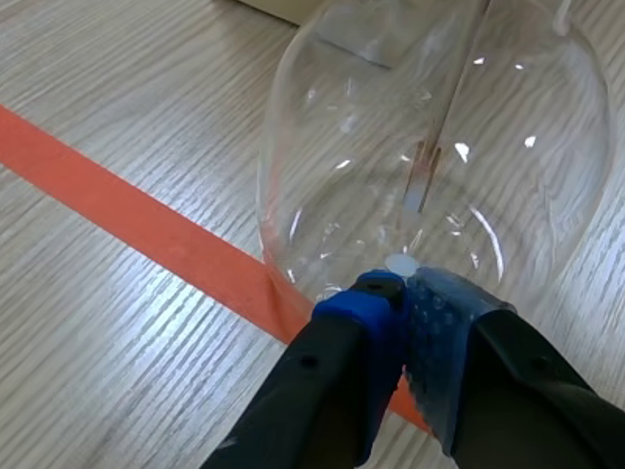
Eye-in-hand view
Give the depth of the surface at (x=323, y=116) relative to the camera.
153 millimetres
Give the depth of the surface at (x=621, y=232) relative to the camera.
224 millimetres
In this image, is the surface at (x=74, y=447) over 300 millimetres away from the camera? Yes or no?
No
What's the distance from my viewpoint to the surface at (x=38, y=228)?
210 millimetres
